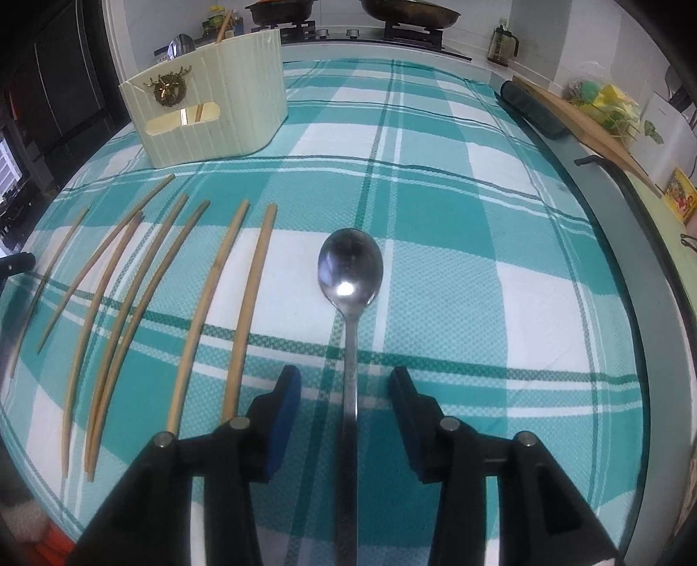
So how far away from us is the spot at pixel (359, 397) in this picture?
(A) 56.6 cm (B) 20.4 cm (C) 12.3 cm (D) 34.0 cm

C

how far away is the spot at pixel (118, 332) from the camera in this shot
(A) 28.0 cm (B) 59.2 cm (C) 13.3 cm

C

Tell me the distance between the spot at pixel (292, 338) and the spot at pixel (359, 397).
(A) 1.3 cm (B) 4.6 cm (C) 2.5 cm

B

how much farther is the spot at pixel (135, 290) compared to the spot at pixel (424, 429)
(A) 7.0 cm (B) 14.1 cm

A

